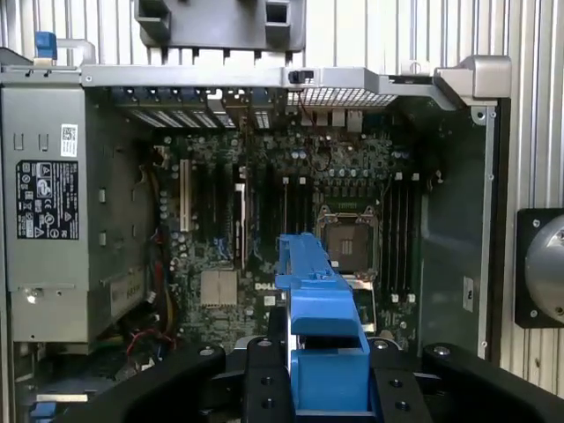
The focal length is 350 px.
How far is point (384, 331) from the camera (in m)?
0.435
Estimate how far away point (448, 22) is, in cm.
44.0
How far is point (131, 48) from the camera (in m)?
0.435
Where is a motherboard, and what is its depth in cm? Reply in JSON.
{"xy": [238, 189], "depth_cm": 36.3}
